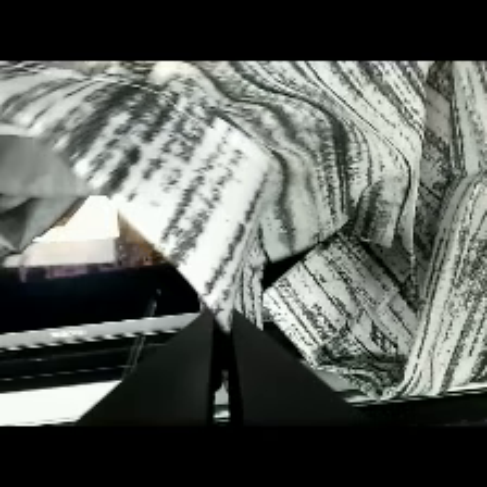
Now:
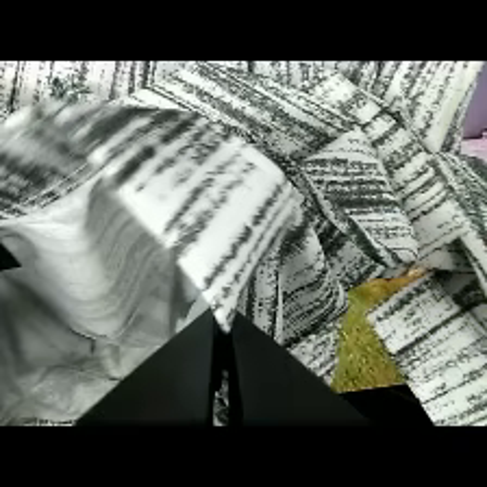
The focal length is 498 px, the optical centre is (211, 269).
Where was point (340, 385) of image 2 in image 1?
hidden
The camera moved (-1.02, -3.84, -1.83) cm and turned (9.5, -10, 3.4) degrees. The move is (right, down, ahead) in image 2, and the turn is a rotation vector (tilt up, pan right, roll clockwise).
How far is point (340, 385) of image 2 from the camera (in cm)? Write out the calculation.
In image 1: hidden, so can't triangulate
Estimated depth ~ 35.5 cm
